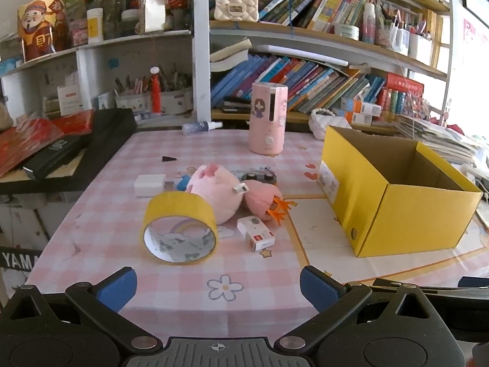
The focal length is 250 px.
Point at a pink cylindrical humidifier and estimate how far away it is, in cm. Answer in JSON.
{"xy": [268, 117], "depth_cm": 52.2}
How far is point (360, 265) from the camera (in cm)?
29.7
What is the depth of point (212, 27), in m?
0.601
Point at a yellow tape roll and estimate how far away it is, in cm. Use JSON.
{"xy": [179, 231], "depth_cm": 35.5}
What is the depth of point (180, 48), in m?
0.826
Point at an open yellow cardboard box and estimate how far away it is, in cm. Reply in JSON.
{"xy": [421, 218], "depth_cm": 27.2}
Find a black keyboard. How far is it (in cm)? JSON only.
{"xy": [49, 157], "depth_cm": 47.7}
